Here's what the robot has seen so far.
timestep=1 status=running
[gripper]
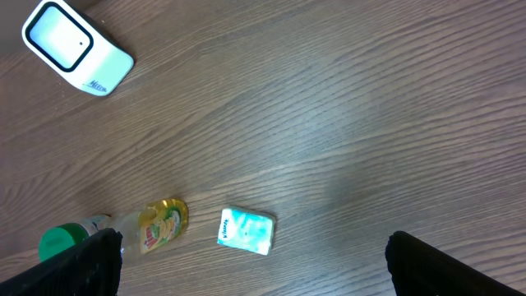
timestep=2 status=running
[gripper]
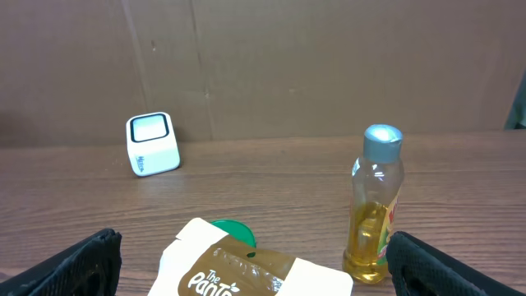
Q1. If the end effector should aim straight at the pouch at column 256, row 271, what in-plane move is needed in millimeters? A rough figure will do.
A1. left 4 mm and down 90 mm

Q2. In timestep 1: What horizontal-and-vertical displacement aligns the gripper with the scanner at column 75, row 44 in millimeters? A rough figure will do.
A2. left 277 mm and up 46 mm

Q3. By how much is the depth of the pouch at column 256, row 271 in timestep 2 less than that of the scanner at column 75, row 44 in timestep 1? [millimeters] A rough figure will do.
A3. 199 mm

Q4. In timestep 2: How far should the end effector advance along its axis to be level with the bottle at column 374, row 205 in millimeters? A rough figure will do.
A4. 128 mm

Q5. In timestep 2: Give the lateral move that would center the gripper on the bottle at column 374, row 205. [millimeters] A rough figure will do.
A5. right 103 mm

